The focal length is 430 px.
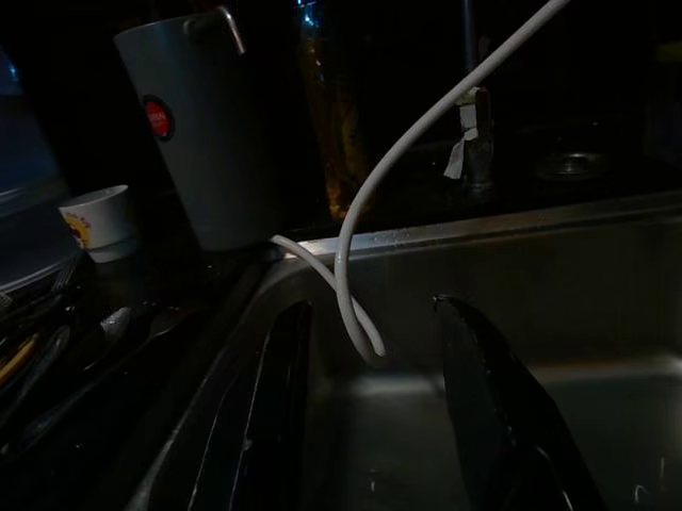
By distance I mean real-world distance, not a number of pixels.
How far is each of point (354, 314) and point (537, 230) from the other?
0.233 m

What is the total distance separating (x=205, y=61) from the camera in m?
0.408

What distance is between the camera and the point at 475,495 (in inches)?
2.86

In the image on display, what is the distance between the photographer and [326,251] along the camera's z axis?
49.1 cm

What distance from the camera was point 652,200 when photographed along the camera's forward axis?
0.432 meters

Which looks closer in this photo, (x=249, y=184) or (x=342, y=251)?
(x=342, y=251)

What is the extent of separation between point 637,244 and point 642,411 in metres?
0.174

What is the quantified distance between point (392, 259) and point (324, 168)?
0.130 m

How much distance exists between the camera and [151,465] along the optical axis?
266 mm

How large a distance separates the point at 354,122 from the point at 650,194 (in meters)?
0.314

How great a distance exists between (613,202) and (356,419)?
365 mm

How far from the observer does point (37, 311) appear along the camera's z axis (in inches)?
14.15

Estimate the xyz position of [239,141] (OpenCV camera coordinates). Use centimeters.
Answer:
(-10.7, -11.1, 44.7)

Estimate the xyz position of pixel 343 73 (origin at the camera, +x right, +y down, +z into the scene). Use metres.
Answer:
(0.001, -0.183, 0.453)

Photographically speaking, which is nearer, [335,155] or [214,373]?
[214,373]

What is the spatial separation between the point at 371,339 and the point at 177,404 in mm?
191

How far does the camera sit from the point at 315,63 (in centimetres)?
44.3

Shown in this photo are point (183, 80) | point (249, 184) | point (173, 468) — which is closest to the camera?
point (173, 468)

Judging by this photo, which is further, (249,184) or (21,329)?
(249,184)

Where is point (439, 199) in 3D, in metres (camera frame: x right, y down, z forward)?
(0.114, -0.056, 0.506)

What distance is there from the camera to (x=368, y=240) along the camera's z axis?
0.489 meters

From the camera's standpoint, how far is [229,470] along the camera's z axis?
0.060 meters

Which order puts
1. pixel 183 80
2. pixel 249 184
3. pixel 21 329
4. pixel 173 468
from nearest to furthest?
pixel 173 468 → pixel 21 329 → pixel 183 80 → pixel 249 184
